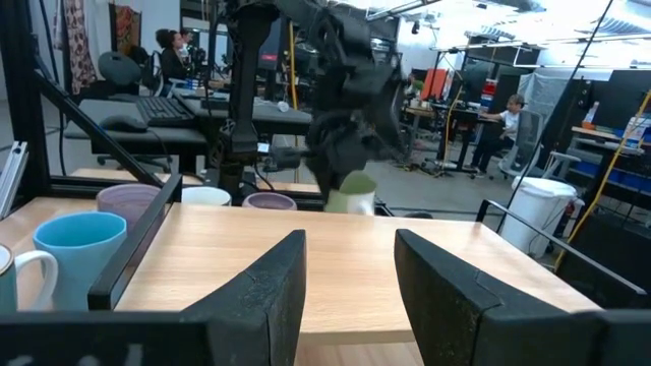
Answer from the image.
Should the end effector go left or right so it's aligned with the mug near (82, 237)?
left
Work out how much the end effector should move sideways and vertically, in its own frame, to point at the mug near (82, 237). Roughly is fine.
left 31 cm; down 15 cm
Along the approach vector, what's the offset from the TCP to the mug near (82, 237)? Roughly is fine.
26 cm
